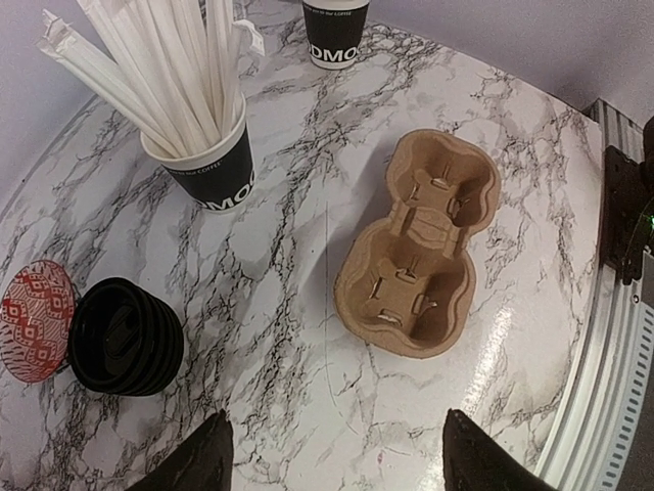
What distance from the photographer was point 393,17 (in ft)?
1.62

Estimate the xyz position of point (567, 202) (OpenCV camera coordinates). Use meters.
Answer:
(0.275, -0.059, 0.339)

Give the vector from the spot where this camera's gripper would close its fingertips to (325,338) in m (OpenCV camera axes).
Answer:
(-0.008, 0.019, 0.193)

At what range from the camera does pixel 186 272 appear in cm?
30.6

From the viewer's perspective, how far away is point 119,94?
196 mm

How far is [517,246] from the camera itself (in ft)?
1.04

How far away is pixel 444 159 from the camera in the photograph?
32.2 centimetres

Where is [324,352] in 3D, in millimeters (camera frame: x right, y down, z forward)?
(-8, 84, 282)

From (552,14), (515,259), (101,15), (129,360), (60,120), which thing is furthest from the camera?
(60,120)

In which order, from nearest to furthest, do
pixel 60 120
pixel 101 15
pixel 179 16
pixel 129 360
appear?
pixel 101 15 → pixel 179 16 → pixel 129 360 → pixel 60 120

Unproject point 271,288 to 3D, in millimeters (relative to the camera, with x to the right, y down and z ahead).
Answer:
(-55, 32, 301)

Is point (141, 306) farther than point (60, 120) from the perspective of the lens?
No

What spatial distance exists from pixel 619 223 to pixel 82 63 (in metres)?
0.55

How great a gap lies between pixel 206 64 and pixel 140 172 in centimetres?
18.5

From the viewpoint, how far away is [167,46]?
198mm

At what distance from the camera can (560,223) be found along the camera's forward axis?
1.077 ft

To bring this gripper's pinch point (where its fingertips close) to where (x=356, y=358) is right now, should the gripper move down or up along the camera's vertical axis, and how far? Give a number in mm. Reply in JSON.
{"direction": "down", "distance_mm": 35}

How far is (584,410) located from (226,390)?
343mm

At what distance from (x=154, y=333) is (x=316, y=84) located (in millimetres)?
338

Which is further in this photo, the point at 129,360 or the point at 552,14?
the point at 552,14

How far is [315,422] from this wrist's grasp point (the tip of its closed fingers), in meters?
0.19

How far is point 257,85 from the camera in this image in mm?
397

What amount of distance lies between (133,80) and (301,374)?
0.27 metres

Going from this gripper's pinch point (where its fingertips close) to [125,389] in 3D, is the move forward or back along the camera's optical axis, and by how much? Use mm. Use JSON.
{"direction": "forward", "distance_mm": 112}

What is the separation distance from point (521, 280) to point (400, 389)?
0.521 ft

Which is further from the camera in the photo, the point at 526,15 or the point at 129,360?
the point at 526,15

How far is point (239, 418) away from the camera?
0.26 meters
